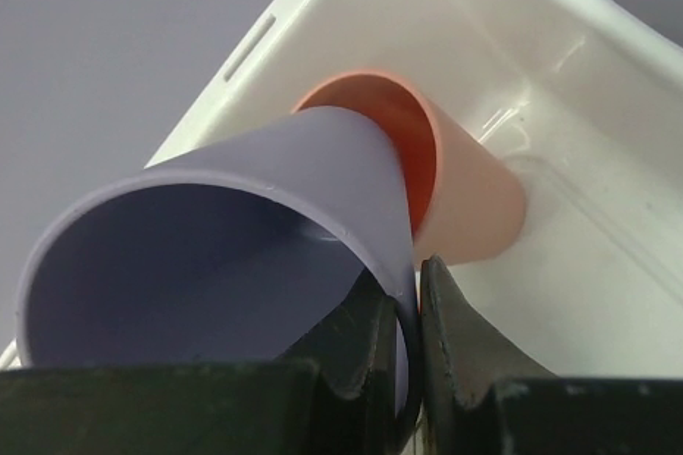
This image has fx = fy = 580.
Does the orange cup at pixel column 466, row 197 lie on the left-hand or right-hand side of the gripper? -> right
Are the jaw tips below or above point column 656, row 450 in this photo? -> above
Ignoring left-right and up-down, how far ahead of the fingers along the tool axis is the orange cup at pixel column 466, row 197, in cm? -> 7.6 centimeters
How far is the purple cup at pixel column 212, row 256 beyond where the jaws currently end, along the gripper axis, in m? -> 0.012 meters
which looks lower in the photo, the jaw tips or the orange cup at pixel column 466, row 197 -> the jaw tips
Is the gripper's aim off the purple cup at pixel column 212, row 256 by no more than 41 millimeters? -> no
